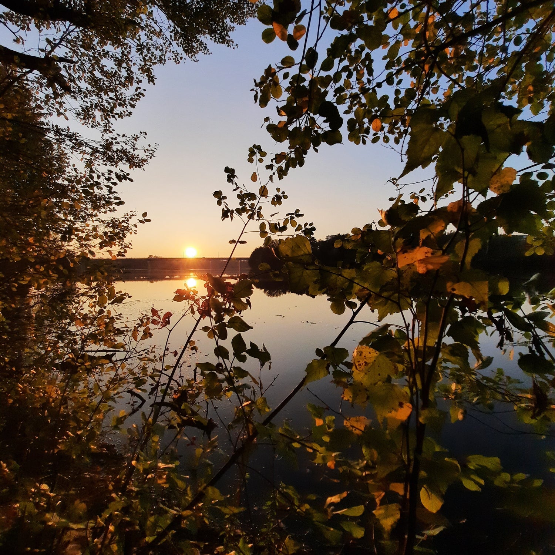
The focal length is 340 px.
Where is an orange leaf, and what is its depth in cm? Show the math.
Pixel: (414, 255)
Opposite edges: (397, 260), (440, 251)
Size in the image = sqrt((440 - 397)^2 + (260 - 251)^2) = 44 px
Real size: about 6.1 cm
Depth = focal length * real size / size in the image = 340 * 6.1 / 44 = 47.1 cm
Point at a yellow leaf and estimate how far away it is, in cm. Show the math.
Pixel: (470, 289)
Opposite edges: (447, 286), (487, 293)
Size in the image = sqrt((487 - 447)^2 + (293 - 286)^2) = 41 px
Real size: about 5.4 cm
Depth = focal length * real size / size in the image = 340 * 5.4 / 41 = 44.8 cm
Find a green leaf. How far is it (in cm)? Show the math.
Pixel: (423, 139)
Opposite edges: (406, 175), (431, 108)
Size in the image = sqrt((431 - 406)^2 + (175 - 108)^2) = 72 px
Real size: about 10.6 cm
Depth = focal length * real size / size in the image = 340 * 10.6 / 72 = 50.1 cm
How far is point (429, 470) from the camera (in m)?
0.551
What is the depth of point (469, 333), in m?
0.582
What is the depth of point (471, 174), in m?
0.483
